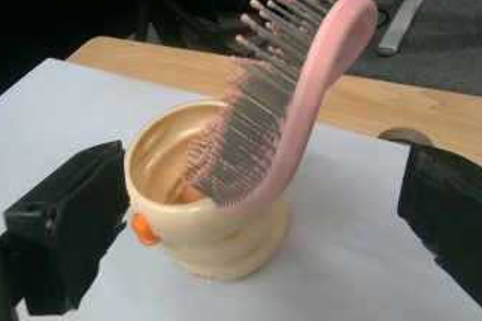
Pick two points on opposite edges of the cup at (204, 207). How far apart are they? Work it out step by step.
Actual size ≈ 12.2 cm
Endpoints: (149, 124), (247, 272)
Size in pixels = √((247 - 149)² + (272 - 124)²) = 178 px
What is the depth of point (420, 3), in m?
1.370
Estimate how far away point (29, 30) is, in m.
1.067
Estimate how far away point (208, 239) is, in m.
0.180
